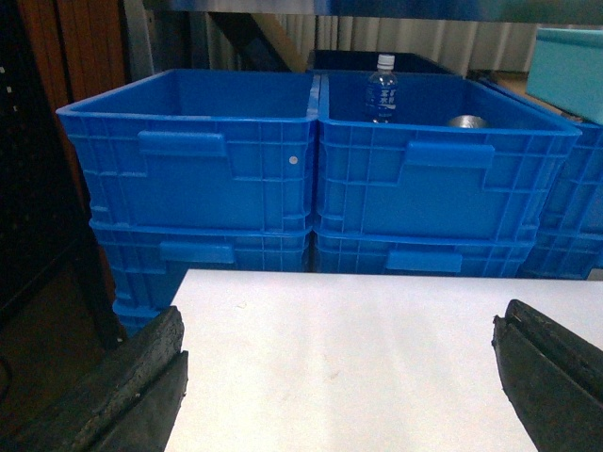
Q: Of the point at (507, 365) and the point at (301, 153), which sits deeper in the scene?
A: point at (301, 153)
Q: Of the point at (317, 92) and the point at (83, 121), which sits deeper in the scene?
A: point at (317, 92)
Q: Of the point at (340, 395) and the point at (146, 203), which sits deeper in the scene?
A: point at (146, 203)
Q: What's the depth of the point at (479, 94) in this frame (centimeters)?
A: 74.5
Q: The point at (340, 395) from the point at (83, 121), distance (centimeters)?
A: 42.3
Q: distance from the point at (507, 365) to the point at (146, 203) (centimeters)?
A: 49.6
